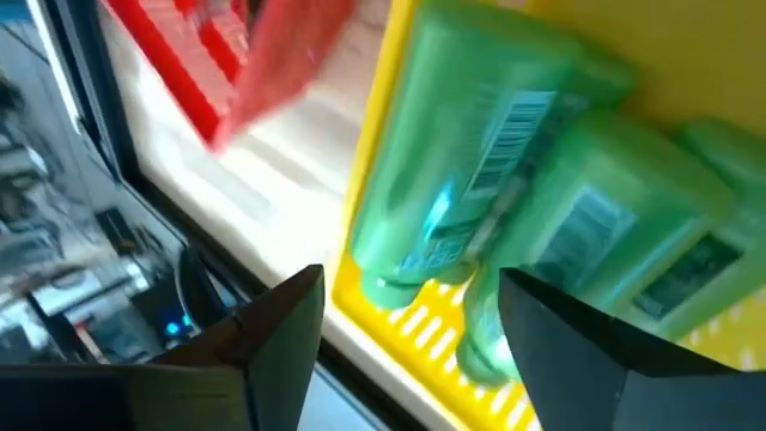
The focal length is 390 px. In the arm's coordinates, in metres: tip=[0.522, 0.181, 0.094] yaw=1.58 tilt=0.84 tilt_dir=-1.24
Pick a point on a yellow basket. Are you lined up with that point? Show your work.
Yellow basket: at (415, 333)
Going straight down, the gripper lands at: (427, 282)
Error right in the image: about -0.009 m
Error up in the image: about -0.036 m
Image right, in the arm's axes = (cos(yaw), sin(yaw)) = (cos(1.58), sin(1.58)) = (-0.009, 1.000)
Image up, in the arm's axes = (-sin(yaw), cos(yaw)) = (-1.000, -0.009)
Move = error right * image right + error up * image up = -0.009 * (-0.009, 1.000) + (-0.036) * (-1.000, -0.009) = (0.036, -0.009) m
Goal = tip + move = (0.522, 0.181) + (0.036, -0.009) = (0.558, 0.172) m
Distance to move = sqrt(0.036^2 + (-0.009)^2) = 0.037 m
Lined up (within 0.02 m)? 0.037 >= 0.02, so no
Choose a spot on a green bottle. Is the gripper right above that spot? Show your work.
Green bottle: at (491, 60)
Going straight down, the gripper lands at: (427, 282)
Error right in the image: about 0.010 m
Error up in the image: about 0.061 m
Image right, in the arm's axes = (cos(yaw), sin(yaw)) = (cos(1.58), sin(1.58)) = (-0.009, 1.000)
Image up, in the arm's axes = (-sin(yaw), cos(yaw)) = (-1.000, -0.009)
Move = error right * image right + error up * image up = 0.010 * (-0.009, 1.000) + 0.061 * (-1.000, -0.009) = (-0.061, 0.009) m
Goal = tip + move = (0.522, 0.181) + (-0.061, 0.009) = (0.461, 0.190) m
Distance to move = sqrt((-0.061)^2 + 0.009^2) = 0.062 m
Lined up (within 0.02 m)? 0.062 >= 0.02, so no
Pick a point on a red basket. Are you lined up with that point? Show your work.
Red basket: at (195, 55)
Going straight down, the gripper lands at: (427, 282)
Error right in the image: about -0.123 m
Error up in the image: about 0.045 m
Image right, in the arm's axes = (cos(yaw), sin(yaw)) = (cos(1.58), sin(1.58)) = (-0.009, 1.000)
Image up, in the arm's axes = (-sin(yaw), cos(yaw)) = (-1.000, -0.009)
Move = error right * image right + error up * image up = -0.123 * (-0.009, 1.000) + 0.045 * (-1.000, -0.009) = (-0.044, -0.123) m
Goal = tip + move = (0.522, 0.181) + (-0.044, -0.123) = (0.478, 0.058) m
Distance to move = sqrt((-0.044)^2 + (-0.123)^2) = 0.131 m
Lined up (within 0.02 m)? 0.131 >= 0.02, so no
